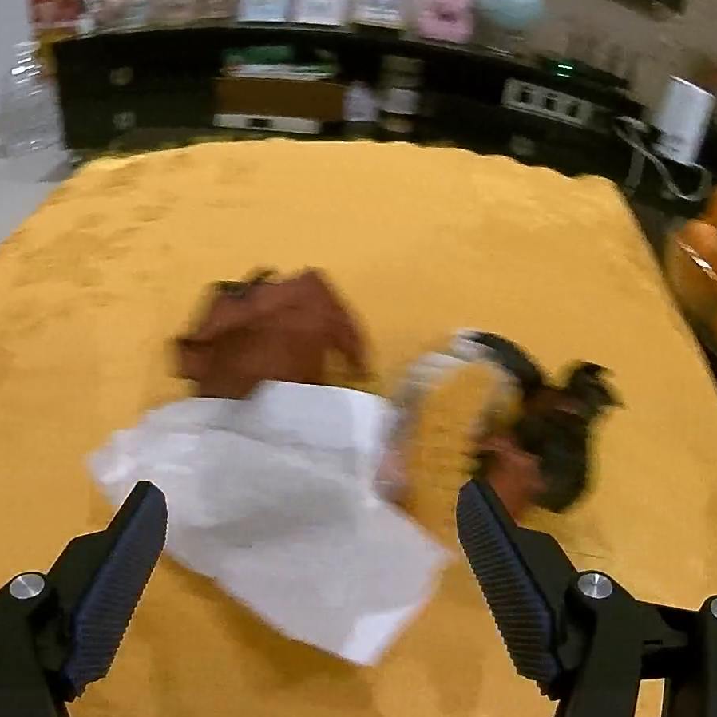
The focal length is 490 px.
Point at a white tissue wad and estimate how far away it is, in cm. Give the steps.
Location: (265, 480)
Edges: (218, 585), (353, 390)
Apparent size = √((353 − 218)² + (585 − 390)²) = 237 px
True size ≈ 9.6 cm
Distance = focal length × true size / apparent size = 490 × 9.6 / 237 = 19.8 cm
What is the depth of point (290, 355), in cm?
23.6
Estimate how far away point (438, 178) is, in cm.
48.5
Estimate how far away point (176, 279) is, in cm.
33.1
